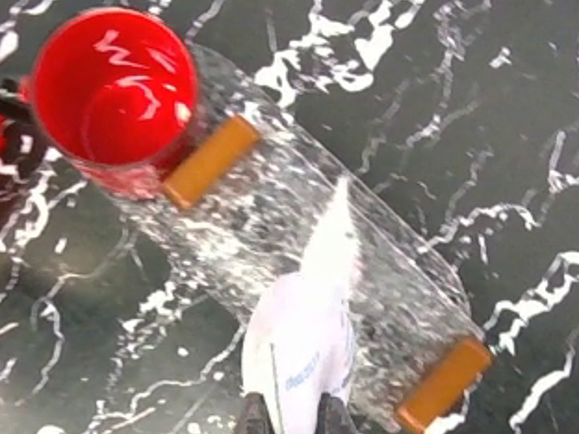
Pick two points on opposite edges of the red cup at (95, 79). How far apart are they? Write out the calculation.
True size ~ 9.2 cm
Opposite edges: (45, 43), (190, 146)
Size in the image = sqrt((190 - 45)**2 + (146 - 43)**2) = 178 px
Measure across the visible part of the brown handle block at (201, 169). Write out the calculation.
True size ~ 5.8 cm
Opposite edges: (171, 200), (248, 123)
Size in the image = sqrt((248 - 171)**2 + (200 - 123)**2) = 109 px
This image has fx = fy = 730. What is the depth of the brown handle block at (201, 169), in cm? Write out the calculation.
Distance = focal length * true size / size in the image = 730 * 5.8 / 109 = 38.8 cm
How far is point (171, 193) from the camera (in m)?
0.382
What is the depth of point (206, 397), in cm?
45.8
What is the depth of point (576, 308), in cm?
47.1
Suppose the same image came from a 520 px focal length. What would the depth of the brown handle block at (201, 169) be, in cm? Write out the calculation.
Distance = focal length * true size / size in the image = 520 * 5.8 / 109 = 27.7 cm
